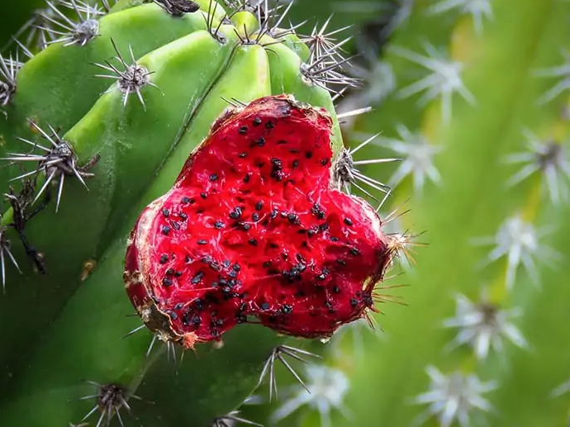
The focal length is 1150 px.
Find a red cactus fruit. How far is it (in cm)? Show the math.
Pixel: (255, 234)
Endpoints: (139, 313), (330, 179)
Span in the image = sqrt((330 - 139)**2 + (313 - 179)**2) = 233 px
Actual span ~ 5.2 cm
Depth = focal length * actual span / span in the image = 1150 * 5.2 / 233 = 25.7 cm
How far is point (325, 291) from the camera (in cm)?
25.7
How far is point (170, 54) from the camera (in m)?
0.272
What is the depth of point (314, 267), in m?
0.258
